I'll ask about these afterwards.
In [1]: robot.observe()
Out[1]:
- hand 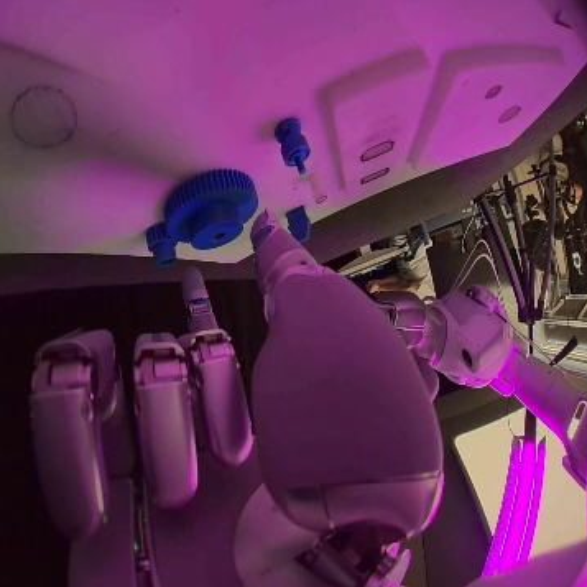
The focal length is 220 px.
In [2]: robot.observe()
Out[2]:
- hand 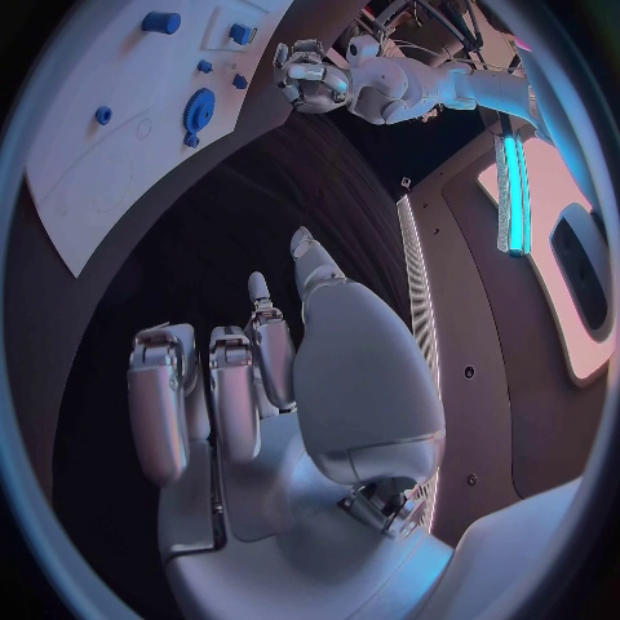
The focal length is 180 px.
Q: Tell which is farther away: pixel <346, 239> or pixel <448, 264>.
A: Pixel <448, 264>
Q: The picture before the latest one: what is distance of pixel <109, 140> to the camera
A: 5.8cm
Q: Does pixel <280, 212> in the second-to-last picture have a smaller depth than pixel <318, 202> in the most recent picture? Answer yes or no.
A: Yes
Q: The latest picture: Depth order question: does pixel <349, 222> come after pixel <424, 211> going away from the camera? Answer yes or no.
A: No
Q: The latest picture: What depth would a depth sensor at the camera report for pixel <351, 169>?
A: 173.5cm
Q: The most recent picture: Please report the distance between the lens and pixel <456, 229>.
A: 146.7cm
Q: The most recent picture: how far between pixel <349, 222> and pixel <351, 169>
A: 87.4cm
